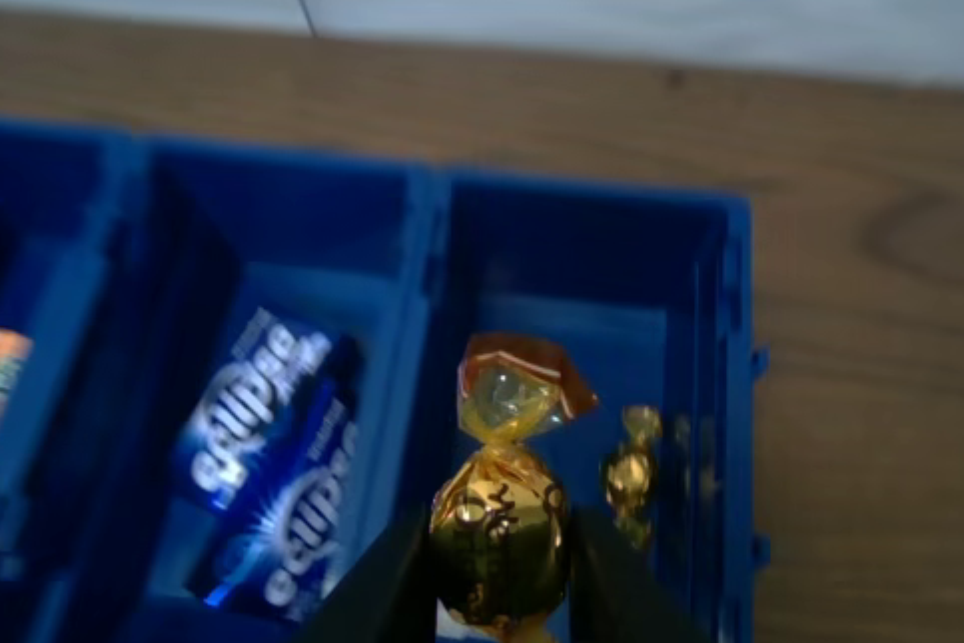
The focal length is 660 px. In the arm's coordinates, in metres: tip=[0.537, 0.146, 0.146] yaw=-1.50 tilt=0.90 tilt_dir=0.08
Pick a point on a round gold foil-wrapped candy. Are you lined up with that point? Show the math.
Round gold foil-wrapped candy: pixel (499, 518)
Going straight down, the gripper lands at: (513, 508)
Error right in the picture ≈ -0.002 m
Error up in the picture ≈ -0.003 m
Picture right, in the arm's axes = (cos(yaw), sin(yaw)) = (cos(-1.50), sin(-1.50)) = (0.071, -0.997)
Picture up, in the arm's axes = (-sin(yaw), cos(yaw)) = (0.997, 0.071)
Move = error right × picture right + error up × picture up = -0.002 × (0.071, -0.997) + (-0.003) × (0.997, 0.071) = (-0.003, 0.002) m
Goal = tip + move = (0.537, 0.146) + (-0.003, 0.002) = (0.534, 0.148) m
Distance to move = √((-0.003)² + 0.002²) = 0.004 m
Lined up (within 0.02 m)? 0.004 < 0.02, so yes
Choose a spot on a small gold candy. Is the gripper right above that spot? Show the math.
Small gold candy: pixel (631, 466)
Going straight down, the gripper lands at: (513, 508)
Error right in the picture ≈ 0.040 m
Error up in the picture ≈ 0.030 m
Picture right, in the arm's axes = (cos(yaw), sin(yaw)) = (cos(-1.50), sin(-1.50)) = (0.071, -0.997)
Picture up, in the arm's axes = (-sin(yaw), cos(yaw)) = (0.997, 0.071)
Move = error right × picture right + error up × picture up = 0.040 × (0.071, -0.997) + 0.030 × (0.997, 0.071) = (0.033, -0.038) m
Goal = tip + move = (0.537, 0.146) + (0.033, -0.038) = (0.570, 0.108) m
Distance to move = √(0.033² + (-0.038)²) = 0.050 m
Lined up (within 0.02 m)? 0.050 ≥ 0.02, so no
